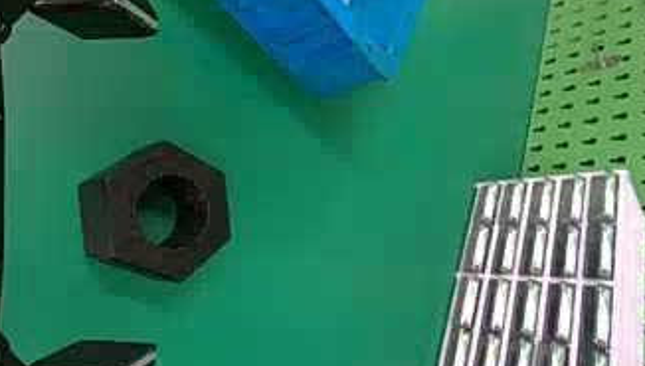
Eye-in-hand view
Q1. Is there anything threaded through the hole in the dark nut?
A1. No, the hole is empty and the green surface shows through it.

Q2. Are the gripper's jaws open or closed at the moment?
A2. The jaws are open, with a wide gap between them.

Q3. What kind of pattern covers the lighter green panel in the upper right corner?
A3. It has rows of small, dark, repeated holes.

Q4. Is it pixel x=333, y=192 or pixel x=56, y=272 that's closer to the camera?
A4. That would be pixel x=56, y=272.

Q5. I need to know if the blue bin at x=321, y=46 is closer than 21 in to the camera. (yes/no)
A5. yes

